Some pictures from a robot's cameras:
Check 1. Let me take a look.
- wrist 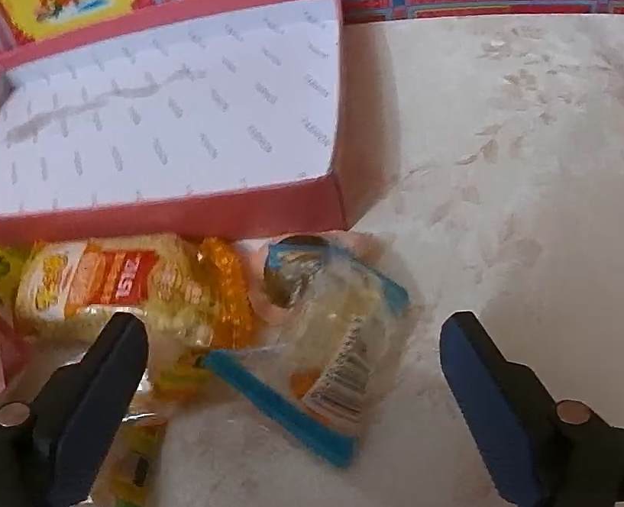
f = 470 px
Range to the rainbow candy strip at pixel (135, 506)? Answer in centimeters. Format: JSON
{"result_cm": 12.5}
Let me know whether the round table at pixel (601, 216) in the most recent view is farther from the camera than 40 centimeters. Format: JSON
{"result": false}
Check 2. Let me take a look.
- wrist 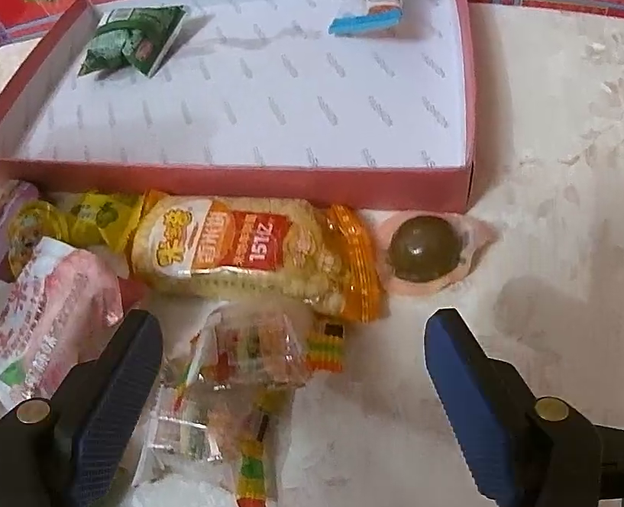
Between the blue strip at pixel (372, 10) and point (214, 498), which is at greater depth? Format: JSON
{"result": "blue strip at pixel (372, 10)"}
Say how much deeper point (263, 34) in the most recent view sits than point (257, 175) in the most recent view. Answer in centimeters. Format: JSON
{"result_cm": 8.8}
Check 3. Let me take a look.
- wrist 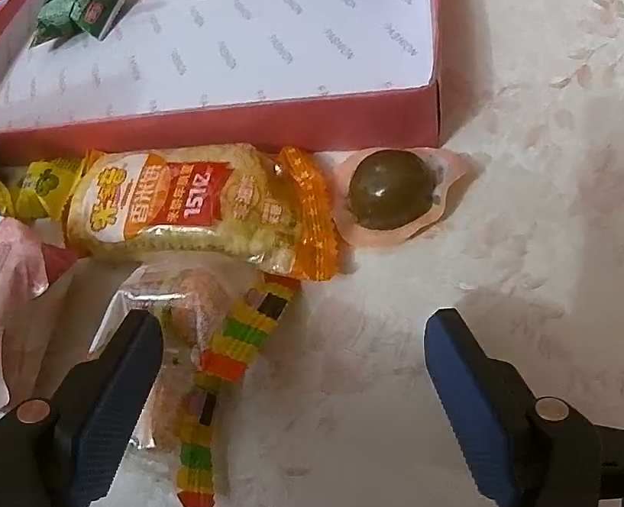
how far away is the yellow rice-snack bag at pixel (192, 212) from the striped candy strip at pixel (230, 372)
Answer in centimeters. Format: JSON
{"result_cm": 5.3}
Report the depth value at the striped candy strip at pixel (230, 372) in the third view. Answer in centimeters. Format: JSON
{"result_cm": 12.1}
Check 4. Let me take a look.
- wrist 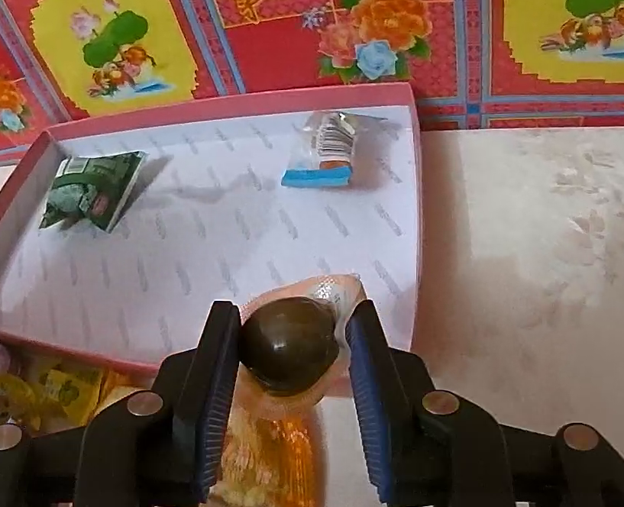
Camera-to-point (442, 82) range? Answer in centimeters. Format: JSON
{"result_cm": 25.3}
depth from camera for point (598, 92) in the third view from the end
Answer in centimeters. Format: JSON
{"result_cm": 20.4}
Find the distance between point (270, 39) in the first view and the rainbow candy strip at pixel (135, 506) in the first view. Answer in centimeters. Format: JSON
{"result_cm": 26.0}
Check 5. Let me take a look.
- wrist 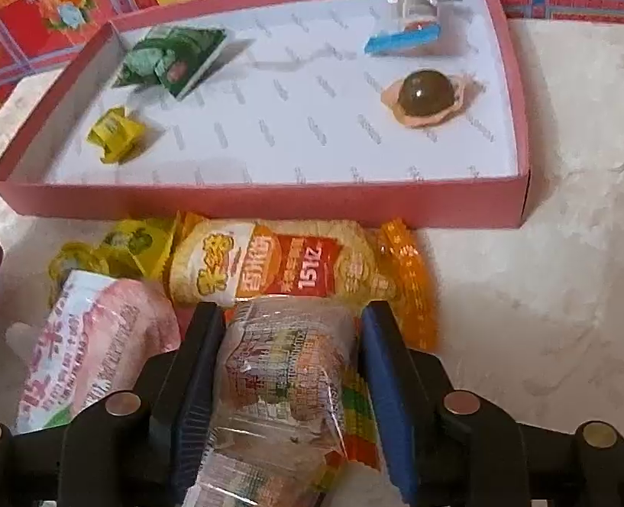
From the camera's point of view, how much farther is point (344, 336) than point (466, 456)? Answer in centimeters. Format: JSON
{"result_cm": 4.0}
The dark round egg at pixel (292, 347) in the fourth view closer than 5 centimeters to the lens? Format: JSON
{"result": false}
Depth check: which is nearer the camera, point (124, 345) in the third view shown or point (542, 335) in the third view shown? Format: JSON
{"result": "point (124, 345) in the third view shown"}
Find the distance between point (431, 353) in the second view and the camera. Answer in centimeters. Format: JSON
{"result_cm": 11.4}
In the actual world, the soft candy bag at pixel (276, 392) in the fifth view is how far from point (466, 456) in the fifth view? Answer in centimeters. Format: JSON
{"result_cm": 4.6}
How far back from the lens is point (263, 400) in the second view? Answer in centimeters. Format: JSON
{"result_cm": 15.1}
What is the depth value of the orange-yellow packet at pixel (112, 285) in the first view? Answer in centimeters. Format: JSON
{"result_cm": 15.8}
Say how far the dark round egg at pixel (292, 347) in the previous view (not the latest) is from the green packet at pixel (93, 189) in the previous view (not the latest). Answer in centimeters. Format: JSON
{"result_cm": 20.7}
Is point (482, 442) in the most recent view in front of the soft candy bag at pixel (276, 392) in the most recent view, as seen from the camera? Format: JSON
{"result": true}
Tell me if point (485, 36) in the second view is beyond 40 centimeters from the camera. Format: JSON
{"result": false}
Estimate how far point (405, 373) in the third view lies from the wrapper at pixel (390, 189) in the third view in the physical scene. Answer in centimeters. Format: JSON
{"result_cm": 5.5}
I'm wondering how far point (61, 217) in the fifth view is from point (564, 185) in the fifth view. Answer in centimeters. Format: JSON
{"result_cm": 25.9}
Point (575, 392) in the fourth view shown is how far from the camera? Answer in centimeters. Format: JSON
{"result_cm": 16.6}
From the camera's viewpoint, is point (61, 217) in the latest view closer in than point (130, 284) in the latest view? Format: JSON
{"result": false}
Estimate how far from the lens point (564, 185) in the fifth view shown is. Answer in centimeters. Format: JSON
{"result_cm": 18.1}
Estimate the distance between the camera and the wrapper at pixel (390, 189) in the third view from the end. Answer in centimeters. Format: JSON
{"result_cm": 14.0}
